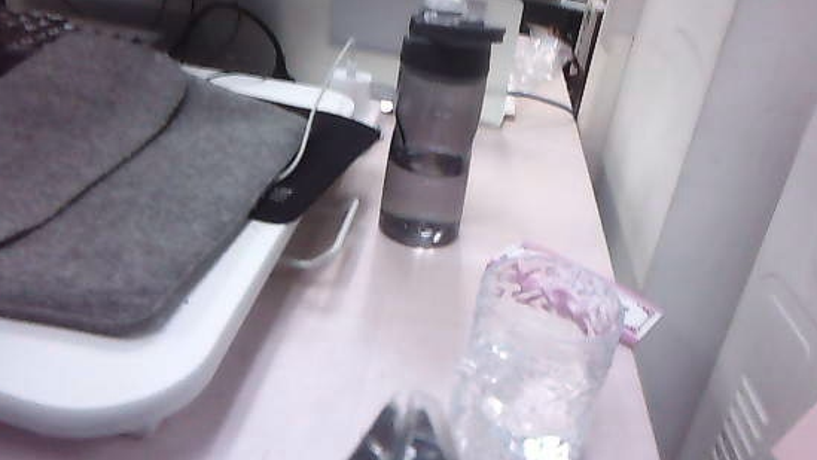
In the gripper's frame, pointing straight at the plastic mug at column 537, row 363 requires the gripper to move down.
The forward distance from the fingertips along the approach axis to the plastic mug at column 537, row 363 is 169 mm.
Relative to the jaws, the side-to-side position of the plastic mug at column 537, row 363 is 42 mm right.
